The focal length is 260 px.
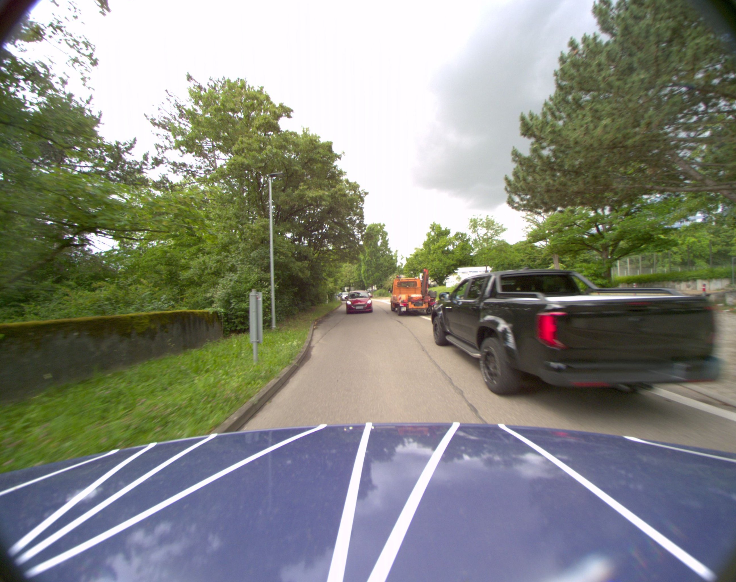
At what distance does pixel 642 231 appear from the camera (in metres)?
21.1

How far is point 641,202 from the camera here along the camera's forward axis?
24.3m

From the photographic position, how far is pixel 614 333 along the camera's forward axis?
2.01 meters

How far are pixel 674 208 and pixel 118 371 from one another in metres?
36.4

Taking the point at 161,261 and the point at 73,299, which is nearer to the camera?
the point at 73,299

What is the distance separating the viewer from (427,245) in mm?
42205

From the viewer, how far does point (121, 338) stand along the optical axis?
4.74 m

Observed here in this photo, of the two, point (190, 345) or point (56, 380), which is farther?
point (190, 345)

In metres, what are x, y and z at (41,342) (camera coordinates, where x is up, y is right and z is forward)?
(-0.67, -4.58, 3.62)

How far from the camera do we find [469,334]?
15.2 ft

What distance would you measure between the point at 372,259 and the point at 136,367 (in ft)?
159

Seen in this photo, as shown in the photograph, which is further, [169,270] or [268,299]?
[169,270]

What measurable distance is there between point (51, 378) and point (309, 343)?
17.1 feet

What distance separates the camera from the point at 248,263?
1081cm

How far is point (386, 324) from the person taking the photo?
38.4 feet

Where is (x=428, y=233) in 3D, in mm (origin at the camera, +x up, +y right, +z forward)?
(10060, 9867, 42986)

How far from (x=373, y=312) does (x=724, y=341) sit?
1675cm

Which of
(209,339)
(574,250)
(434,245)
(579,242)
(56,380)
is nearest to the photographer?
(56,380)

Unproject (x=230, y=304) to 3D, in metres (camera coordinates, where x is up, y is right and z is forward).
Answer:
(-0.37, -4.85, 9.05)

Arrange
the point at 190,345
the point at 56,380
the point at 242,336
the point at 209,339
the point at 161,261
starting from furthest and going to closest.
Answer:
the point at 161,261 → the point at 242,336 → the point at 209,339 → the point at 190,345 → the point at 56,380

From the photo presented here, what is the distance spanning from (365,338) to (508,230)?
38184 millimetres

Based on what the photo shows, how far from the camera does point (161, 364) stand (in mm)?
5413

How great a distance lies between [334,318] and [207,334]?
9142 millimetres
